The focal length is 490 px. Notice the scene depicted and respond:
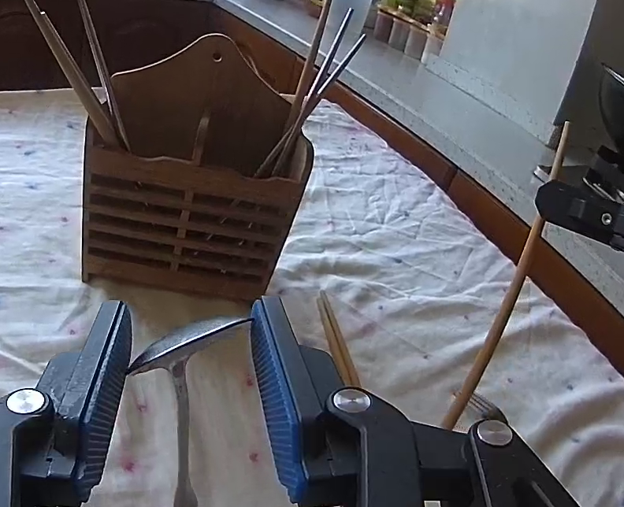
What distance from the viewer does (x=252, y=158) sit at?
0.359 metres

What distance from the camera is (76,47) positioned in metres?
1.096

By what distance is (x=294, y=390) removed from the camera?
89mm

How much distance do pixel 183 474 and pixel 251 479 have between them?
0.040 m

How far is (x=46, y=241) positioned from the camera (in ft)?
1.153

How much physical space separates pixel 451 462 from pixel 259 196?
257 millimetres

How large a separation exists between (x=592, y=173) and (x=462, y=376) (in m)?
0.536

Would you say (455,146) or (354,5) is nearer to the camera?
(455,146)

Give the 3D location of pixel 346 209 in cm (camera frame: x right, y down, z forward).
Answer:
(3.9, -4.9, 54.5)

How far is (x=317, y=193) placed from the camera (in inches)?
21.72

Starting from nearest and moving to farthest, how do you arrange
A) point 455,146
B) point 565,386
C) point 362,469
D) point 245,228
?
point 362,469 → point 245,228 → point 565,386 → point 455,146

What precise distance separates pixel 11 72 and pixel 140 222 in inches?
42.19

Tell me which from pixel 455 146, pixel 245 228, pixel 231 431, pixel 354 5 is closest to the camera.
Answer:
pixel 231 431

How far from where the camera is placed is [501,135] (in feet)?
2.696

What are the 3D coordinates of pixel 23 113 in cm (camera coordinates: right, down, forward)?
(-32.7, -15.8, 46.9)

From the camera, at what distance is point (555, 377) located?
42.5cm

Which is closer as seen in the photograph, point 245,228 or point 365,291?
point 245,228

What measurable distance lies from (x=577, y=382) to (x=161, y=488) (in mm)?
397

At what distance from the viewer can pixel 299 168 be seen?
320mm

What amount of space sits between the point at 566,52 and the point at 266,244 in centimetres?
79.6

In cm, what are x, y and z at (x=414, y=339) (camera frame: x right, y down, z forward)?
(9.0, 7.5, 41.1)

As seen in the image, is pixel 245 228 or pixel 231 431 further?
pixel 245 228

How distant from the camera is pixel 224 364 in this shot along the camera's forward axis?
12.86 inches
